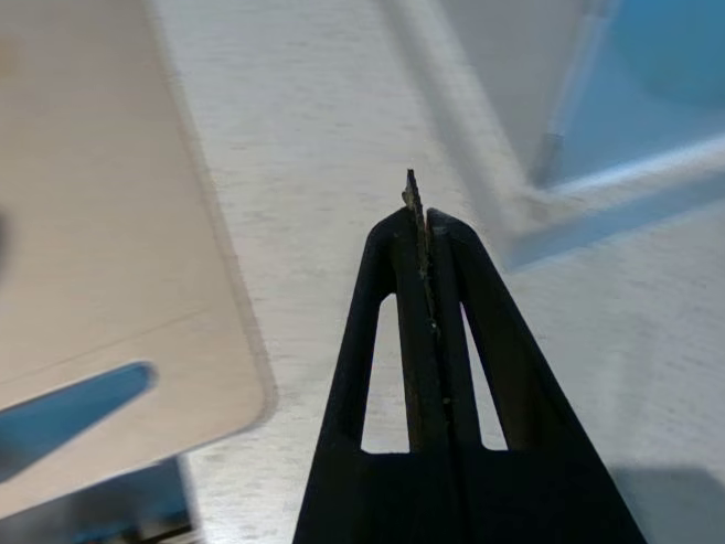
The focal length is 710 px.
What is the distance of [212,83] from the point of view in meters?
0.415

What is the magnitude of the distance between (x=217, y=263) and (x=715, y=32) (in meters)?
0.242

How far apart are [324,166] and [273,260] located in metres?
0.062

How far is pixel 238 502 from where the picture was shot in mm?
318

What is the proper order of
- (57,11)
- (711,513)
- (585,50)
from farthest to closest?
(57,11) > (711,513) > (585,50)

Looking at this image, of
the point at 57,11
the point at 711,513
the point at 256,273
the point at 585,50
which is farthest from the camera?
the point at 57,11

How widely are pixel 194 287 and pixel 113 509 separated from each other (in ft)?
0.396

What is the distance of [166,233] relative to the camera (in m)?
0.368

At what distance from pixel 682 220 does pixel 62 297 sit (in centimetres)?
31.9

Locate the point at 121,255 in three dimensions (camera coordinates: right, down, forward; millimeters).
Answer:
(-124, -9, 363)

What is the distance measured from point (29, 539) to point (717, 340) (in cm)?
35.4

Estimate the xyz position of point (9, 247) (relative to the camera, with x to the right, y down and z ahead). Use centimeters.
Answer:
(-18.4, -1.3, 36.5)

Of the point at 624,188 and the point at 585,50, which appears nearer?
the point at 585,50

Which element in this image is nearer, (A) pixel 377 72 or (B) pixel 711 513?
(B) pixel 711 513

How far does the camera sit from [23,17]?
0.431 meters

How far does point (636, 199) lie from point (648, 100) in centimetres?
6.4

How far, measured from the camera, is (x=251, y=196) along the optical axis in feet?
1.246

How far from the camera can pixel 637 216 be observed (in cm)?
35.3

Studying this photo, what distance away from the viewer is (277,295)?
357mm

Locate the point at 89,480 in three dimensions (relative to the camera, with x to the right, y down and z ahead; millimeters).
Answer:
(-123, 94, 319)

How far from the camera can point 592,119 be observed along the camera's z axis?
281 millimetres

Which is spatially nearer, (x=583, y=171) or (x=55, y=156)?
(x=583, y=171)

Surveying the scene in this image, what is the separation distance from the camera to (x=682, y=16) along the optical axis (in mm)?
238
